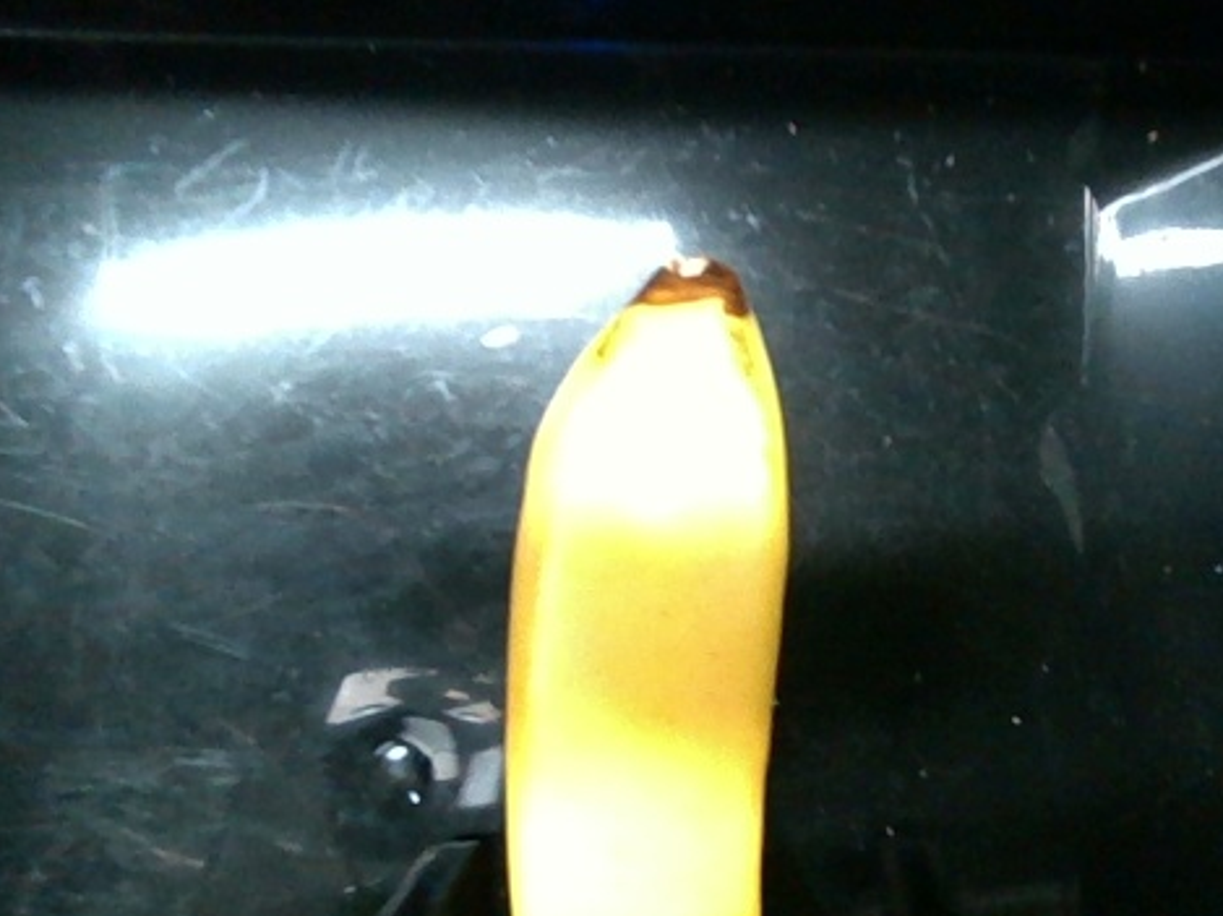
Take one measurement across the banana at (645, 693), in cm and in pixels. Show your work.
Real size ≈ 3.3 cm
Edge pixels: (506, 699), (772, 689)
Apparent size = √((772 - 506)² + (699 - 689)²) = 266 px
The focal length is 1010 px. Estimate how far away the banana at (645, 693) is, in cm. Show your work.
Depth = focal length · real size / apparent size = 1010 · 3.3 / 266 = 12.5 cm
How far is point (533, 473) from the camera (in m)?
0.13
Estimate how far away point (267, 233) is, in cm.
14.7
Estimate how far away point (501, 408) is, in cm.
15.4
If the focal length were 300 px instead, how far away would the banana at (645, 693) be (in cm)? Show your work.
Depth = focal length · real size / apparent size = 300 · 3.3 / 266 = 3.7 cm
